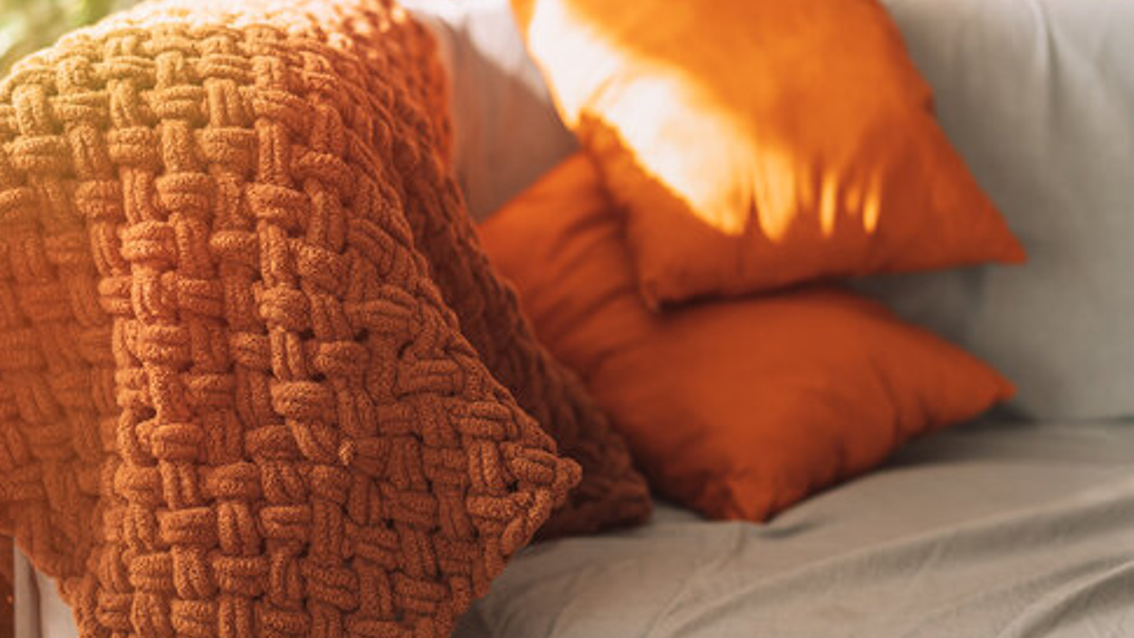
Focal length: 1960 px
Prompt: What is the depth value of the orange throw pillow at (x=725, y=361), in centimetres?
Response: 160.2 cm.

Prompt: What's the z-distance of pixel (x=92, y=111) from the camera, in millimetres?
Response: 1285 mm.

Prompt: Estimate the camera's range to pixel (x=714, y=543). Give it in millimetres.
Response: 1479 mm.

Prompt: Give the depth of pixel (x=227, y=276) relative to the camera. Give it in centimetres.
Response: 126.9 cm.

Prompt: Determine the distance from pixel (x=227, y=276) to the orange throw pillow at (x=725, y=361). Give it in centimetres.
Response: 49.4 cm.

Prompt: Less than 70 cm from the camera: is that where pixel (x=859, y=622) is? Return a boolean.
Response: False

